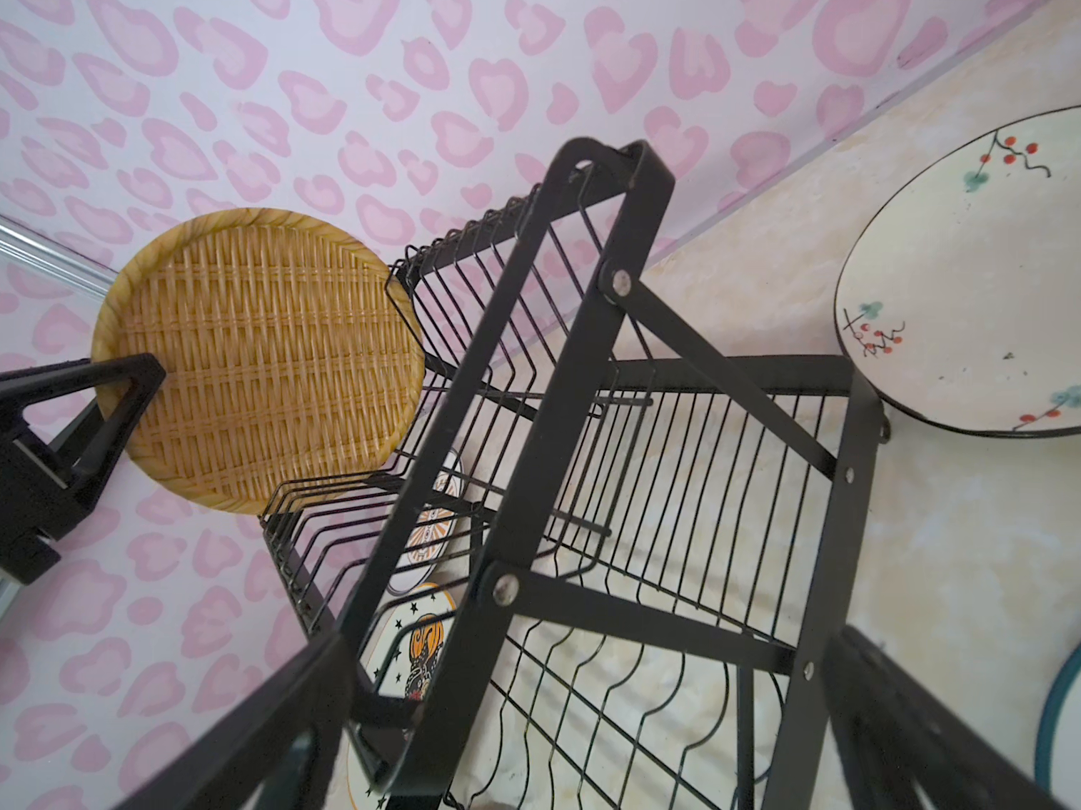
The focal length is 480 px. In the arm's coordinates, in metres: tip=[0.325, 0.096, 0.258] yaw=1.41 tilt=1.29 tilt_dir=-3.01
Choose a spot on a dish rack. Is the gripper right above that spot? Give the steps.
Dish rack: at (644, 562)
Going straight down, the gripper lands at: (946, 744)
Offset right in the image ≈ -0.164 m
Offset up in the image ≈ 0.127 m
Image right, in the arm's axes = (cos(yaw), sin(yaw)) = (cos(1.41), sin(1.41)) = (0.160, 0.987)
Image up, in the arm's axes = (-sin(yaw), cos(yaw)) = (-0.987, 0.160)
Move = offset right × image right + offset up × image up = -0.164 × (0.160, 0.987) + 0.127 × (-0.987, 0.160) = (-0.152, -0.142) m
Target = tip + move = (0.325, 0.096) + (-0.152, -0.142) = (0.173, -0.046) m
Distance to move = √((-0.152)² + (-0.142)²) = 0.208 m
Lined up (within 0.02 m)? 0.208 ≥ 0.02, so no
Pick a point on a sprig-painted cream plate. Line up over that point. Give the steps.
Sprig-painted cream plate: at (1053, 285)
Going straight down, the gripper lands at: (946, 744)
Offset right in the image ≈ 0.143 m
Offset up in the image ≈ 0.189 m
Image right, in the arm's axes = (cos(yaw), sin(yaw)) = (cos(1.41), sin(1.41)) = (0.160, 0.987)
Image up, in the arm's axes = (-sin(yaw), cos(yaw)) = (-0.987, 0.160)
Move = offset right × image right + offset up × image up = 0.143 × (0.160, 0.987) + 0.189 × (-0.987, 0.160) = (-0.164, 0.171) m
Target = tip + move = (0.325, 0.096) + (-0.164, 0.171) = (0.161, 0.267) m
Distance to move = √((-0.164)² + 0.171²) = 0.237 m
Lined up before the move (within 0.02 m)? 0.237 ≥ 0.02, so no
